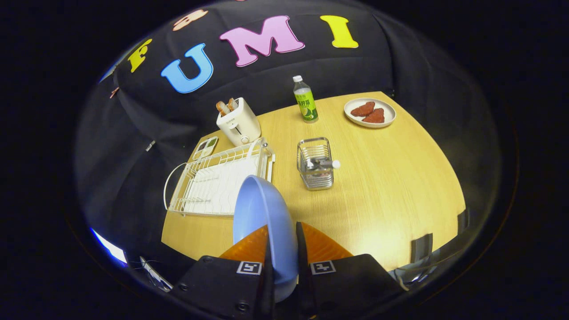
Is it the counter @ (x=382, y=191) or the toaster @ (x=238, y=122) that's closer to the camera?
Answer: counter
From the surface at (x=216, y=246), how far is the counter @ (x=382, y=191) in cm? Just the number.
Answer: 47.1
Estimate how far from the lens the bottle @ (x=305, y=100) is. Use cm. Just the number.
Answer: 44.1
